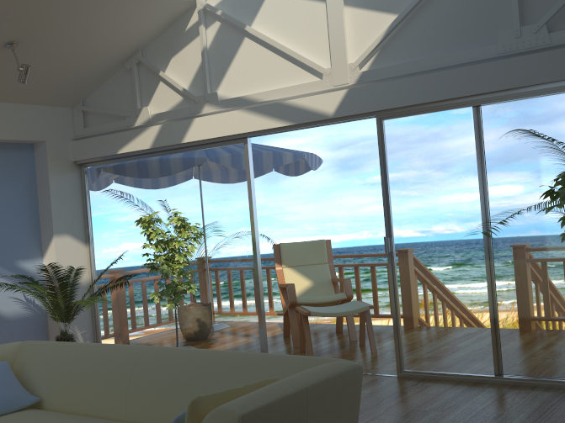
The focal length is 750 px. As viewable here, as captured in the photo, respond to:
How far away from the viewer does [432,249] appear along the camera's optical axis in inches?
214

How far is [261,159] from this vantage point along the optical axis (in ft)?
25.2

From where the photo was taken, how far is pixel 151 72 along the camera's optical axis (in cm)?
702

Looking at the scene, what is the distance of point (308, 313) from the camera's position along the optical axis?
6.50 meters

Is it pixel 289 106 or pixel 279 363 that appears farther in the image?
pixel 289 106

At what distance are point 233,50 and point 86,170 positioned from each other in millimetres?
2231

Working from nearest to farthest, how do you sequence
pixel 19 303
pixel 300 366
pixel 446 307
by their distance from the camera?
pixel 300 366
pixel 446 307
pixel 19 303

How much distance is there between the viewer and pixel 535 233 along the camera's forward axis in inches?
197

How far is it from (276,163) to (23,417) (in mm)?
4460

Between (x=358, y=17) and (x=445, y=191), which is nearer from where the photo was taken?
(x=445, y=191)

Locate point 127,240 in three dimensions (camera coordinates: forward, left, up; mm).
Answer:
(7349, 1531, -291)

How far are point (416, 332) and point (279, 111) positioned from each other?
206 cm

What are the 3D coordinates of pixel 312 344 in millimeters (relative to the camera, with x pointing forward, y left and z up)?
(7267, -294, -1293)

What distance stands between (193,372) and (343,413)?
810 mm

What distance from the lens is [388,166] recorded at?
5606 mm

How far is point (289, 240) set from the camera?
41.8 ft

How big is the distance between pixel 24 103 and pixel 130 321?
7.74 ft

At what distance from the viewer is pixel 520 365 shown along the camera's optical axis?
510 centimetres

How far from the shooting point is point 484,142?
517cm

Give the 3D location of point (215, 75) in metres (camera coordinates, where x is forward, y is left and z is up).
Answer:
(6.57, 0.59, 1.20)

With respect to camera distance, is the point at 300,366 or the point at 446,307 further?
the point at 446,307

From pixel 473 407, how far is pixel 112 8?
4.21 metres

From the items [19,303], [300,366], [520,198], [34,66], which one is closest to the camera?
[300,366]
